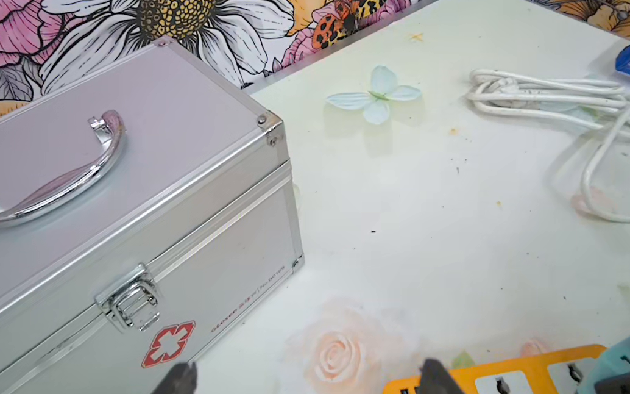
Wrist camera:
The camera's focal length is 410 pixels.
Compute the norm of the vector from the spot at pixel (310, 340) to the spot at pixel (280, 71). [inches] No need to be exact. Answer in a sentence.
It's about 15 in.
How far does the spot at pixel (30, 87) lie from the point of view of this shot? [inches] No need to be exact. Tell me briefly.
Around 16 in.
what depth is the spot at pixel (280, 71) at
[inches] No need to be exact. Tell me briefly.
24 in.
